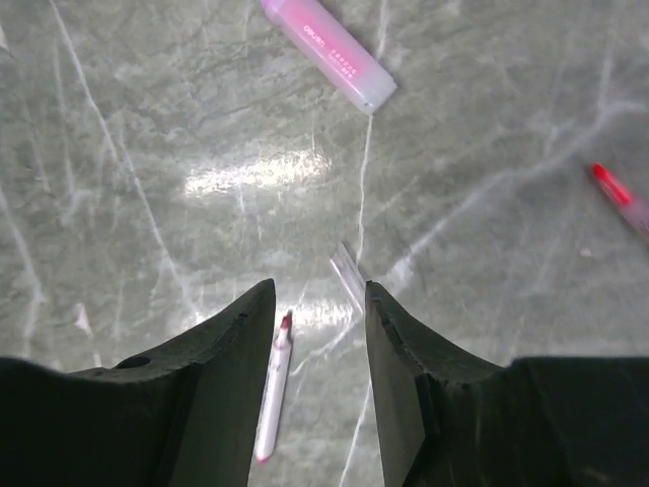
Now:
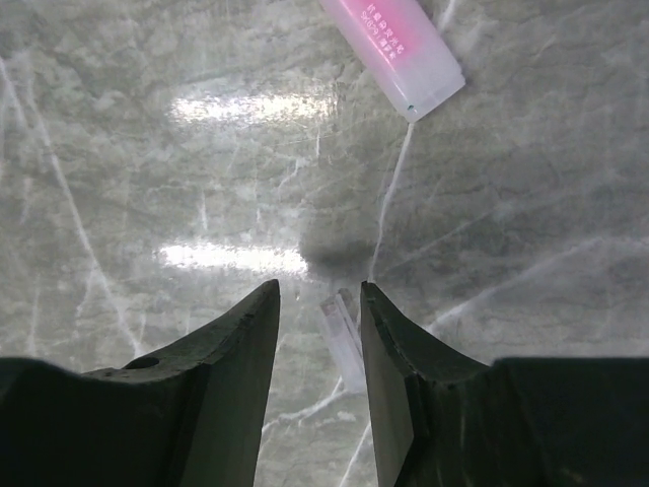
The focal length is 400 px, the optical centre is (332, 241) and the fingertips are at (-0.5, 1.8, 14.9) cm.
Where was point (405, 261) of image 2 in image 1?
[382, 211]
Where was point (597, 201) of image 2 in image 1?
[497, 148]
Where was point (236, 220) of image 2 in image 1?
[264, 202]
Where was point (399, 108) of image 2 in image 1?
[360, 106]
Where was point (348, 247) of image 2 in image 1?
[342, 208]
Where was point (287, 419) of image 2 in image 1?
[315, 355]
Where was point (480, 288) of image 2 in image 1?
[436, 221]
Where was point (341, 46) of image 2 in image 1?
[320, 77]
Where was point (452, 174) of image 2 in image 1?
[402, 145]
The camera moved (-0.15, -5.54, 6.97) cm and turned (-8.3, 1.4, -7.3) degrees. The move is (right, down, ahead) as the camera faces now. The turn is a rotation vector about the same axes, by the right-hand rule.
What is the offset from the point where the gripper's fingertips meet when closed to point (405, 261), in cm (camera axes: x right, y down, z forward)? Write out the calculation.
Same point in image 1: (382, 211)
Lens distortion: small
Without the rotation = (382, 211) rotated by (8.3, -1.4, 7.3) degrees = (380, 158)
Parallax in y = 158 - 261 = -103 px
Pixels from centre = 158 - 241 = -83 px
Depth = (focal length × move down - pixels from centre × move ahead) / parallax = (400 × (-5.54) - (-83) × 6.97) / (-103) = (-2216 - (-578.51)) / (-103) = -1637.49 / (-103) = 15.9 cm
Right of the camera = (x - centre x) × depth / focal length = (405 - 332) × 15.9 / 400 = 2.9 cm
Down from the camera = (y - centre y) × depth / focal length = (261 - 241) × 15.9 / 400 = 0.8 cm
From the fingertips = (right, down, depth) - fingertips = (2.9, 0.8, 15.9) - (-0.5, 1.8, 14.9) = (3.4, -1.0, 1.0) cm
Between the fingers? maybe
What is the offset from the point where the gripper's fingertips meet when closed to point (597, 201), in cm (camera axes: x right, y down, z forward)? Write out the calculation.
Same point in image 1: (497, 148)
Lens distortion: small
Without the rotation = (497, 148) rotated by (8.3, -1.4, 7.3) degrees = (507, 108)
Parallax in y = 108 - 201 = -93 px
Pixels from centre = 108 - 241 = -133 px
Depth = (focal length × move down - pixels from centre × move ahead) / parallax = (400 × (-5.54) - (-133) × 6.97) / (-93) = (-2216 - (-927.01)) / (-93) = -1288.99 / (-93) = 13.9 cm
Right of the camera ≈ 9.4 cm
Down from the camera ≈ -1.4 cm
From the fingertips = (right, down, depth) - fingertips = (9.4, -1.4, 13.9) - (-0.5, 1.8, 14.9) = (9.9, -3.2, -1.0) cm
Between the fingers? no
